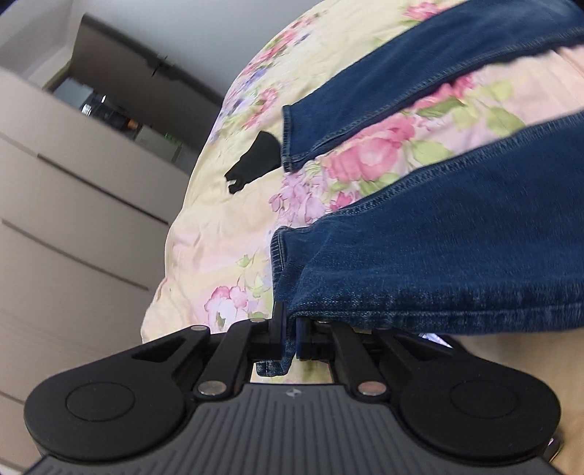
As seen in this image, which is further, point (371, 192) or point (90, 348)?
point (90, 348)

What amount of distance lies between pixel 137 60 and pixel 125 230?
1.539 m

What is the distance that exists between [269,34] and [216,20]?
45.7 centimetres

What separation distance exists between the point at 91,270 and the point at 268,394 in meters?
1.516

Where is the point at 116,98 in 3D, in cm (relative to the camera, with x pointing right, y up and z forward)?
(-179.8, 146.7, 204.6)

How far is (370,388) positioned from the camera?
0.060m

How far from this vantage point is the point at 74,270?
1067mm

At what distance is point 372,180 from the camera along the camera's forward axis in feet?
0.821

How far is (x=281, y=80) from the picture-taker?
0.555 meters

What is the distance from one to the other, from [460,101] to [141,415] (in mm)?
306

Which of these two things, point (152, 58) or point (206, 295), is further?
point (152, 58)

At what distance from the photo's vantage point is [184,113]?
225.0 cm

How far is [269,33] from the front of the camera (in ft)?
5.508

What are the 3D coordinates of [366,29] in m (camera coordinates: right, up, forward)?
(0.145, 0.419, 0.401)

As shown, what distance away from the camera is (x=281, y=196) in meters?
0.349

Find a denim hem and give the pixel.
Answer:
[275, 368]

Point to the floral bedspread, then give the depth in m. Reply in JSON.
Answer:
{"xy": [219, 226], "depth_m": 0.426}

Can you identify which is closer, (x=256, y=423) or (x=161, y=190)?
(x=256, y=423)

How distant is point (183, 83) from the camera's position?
6.255ft

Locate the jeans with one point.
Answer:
(456, 255)
